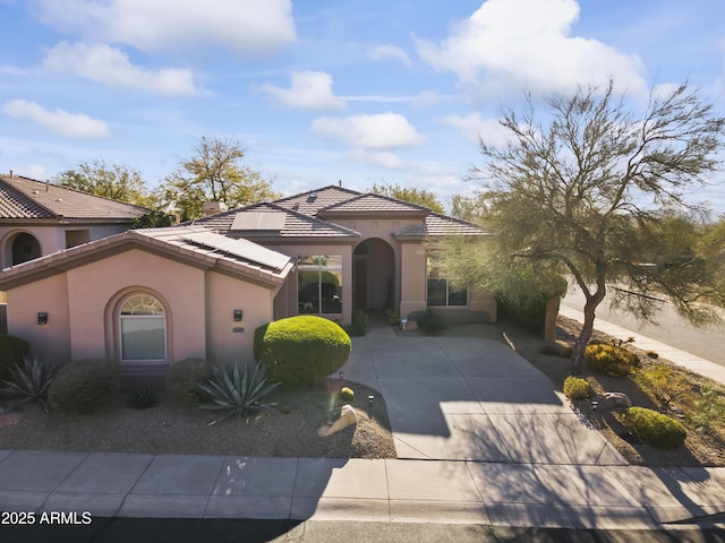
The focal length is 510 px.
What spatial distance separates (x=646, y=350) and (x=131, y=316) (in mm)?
16332

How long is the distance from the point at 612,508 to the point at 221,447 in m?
6.62

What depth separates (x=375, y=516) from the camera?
7590mm

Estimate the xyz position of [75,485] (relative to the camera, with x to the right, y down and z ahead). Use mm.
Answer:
(-4479, 3348, 7961)

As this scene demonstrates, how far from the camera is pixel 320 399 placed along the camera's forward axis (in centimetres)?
1098

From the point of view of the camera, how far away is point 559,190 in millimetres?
12852

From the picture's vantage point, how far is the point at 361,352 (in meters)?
15.8

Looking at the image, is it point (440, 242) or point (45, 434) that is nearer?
point (45, 434)

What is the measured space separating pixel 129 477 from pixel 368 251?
15.4 metres

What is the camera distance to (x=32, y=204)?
2403 centimetres

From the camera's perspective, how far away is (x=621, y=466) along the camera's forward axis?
30.7 ft

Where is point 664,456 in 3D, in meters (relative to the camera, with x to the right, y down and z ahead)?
(5.72, 3.51, 9.67)

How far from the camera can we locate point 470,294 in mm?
20172

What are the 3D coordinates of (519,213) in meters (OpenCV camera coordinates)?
(3.93, -1.46, 12.80)

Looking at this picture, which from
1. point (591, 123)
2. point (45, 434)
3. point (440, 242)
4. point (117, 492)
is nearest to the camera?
point (117, 492)

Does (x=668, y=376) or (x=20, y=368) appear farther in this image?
(x=668, y=376)

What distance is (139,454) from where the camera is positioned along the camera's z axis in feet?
29.7

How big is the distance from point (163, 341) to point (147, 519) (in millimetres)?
5030

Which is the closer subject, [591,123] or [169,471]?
[169,471]

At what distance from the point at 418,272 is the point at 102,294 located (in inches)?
462

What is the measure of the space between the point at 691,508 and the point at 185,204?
4119 centimetres

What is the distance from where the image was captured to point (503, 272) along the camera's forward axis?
46.5 feet

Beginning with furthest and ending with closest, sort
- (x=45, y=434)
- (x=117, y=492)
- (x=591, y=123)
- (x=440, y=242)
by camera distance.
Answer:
(x=440, y=242) > (x=591, y=123) > (x=45, y=434) > (x=117, y=492)
